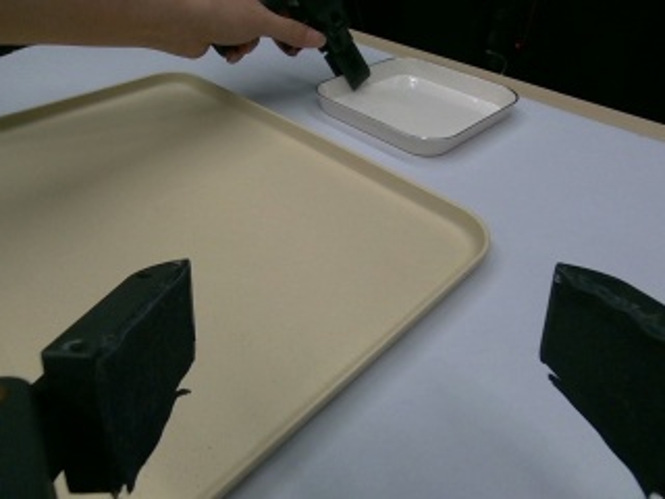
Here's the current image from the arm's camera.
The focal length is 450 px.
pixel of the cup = Cup not visible.
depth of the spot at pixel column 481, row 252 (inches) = 10.5
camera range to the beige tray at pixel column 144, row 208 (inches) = 12.0
